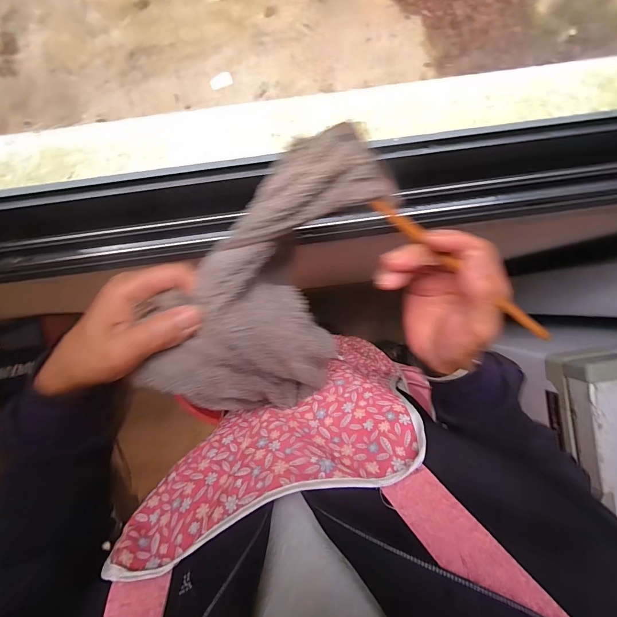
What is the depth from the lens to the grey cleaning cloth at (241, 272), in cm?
25.9
